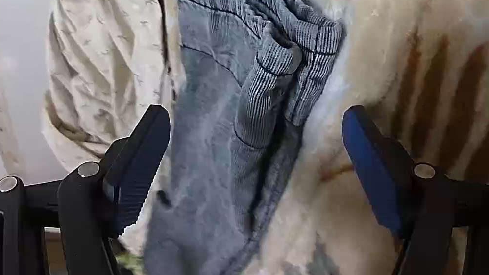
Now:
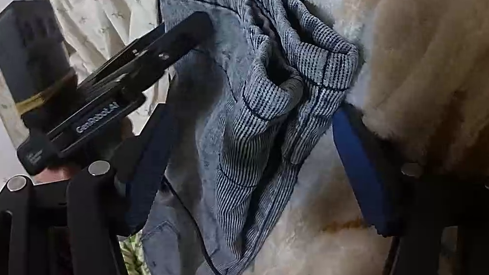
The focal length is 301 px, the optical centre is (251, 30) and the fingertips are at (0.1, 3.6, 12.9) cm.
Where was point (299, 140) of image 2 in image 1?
[299, 103]
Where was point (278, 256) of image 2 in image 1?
[285, 224]
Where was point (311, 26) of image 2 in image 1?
[306, 12]
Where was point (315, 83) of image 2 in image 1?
[310, 50]
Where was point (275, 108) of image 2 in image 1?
[282, 64]
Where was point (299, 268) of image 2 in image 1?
[306, 231]
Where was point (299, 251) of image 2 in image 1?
[305, 212]
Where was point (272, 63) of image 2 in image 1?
[277, 38]
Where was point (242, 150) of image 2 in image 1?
[256, 106]
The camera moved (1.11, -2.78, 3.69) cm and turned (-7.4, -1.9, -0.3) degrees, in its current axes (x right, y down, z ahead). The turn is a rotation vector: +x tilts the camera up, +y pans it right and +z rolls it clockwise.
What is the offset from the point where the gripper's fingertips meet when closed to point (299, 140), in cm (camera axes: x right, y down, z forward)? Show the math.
Same point in image 1: (299, 103)
Lens distortion: small
With the camera's turn undone = (299, 103) rotated by (7.4, 1.9, 0.3) degrees = (308, 63)
Disparity in y = 63 - 140 = -77 px
Pixels from centre = 63 - 30 = 33 px
Depth = (focal length * move down - pixels from centre * move ahead) / disparity = (301 * (-2.78) - 33 * 3.69) / (-77) = (-836.78 - 121.77) / (-77) = -958.55 / (-77) = 12.4 cm
Right of the camera: about 2.1 cm
Down from the camera: about 4.9 cm
Offset = (right, down, depth) - fingertips = (2.1, 4.9, 12.4) - (0.1, 3.6, 12.9) = (2.0, 1.3, -0.5) cm
Would closing now pinch that exact spot? maybe
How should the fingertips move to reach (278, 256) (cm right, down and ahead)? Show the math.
Same point in image 1: (285, 224)
Lens distortion: too large to triangulate
Estimated depth: about 14.0 cm
Right of the camera: about 1.6 cm
Down from the camera: about 13.3 cm
Offset = (right, down, depth) - fingertips = (1.6, 13.3, 14.0) - (0.1, 3.6, 12.9) = (1.5, 9.7, 1.1) cm
Would closing now pinch that exact spot? no
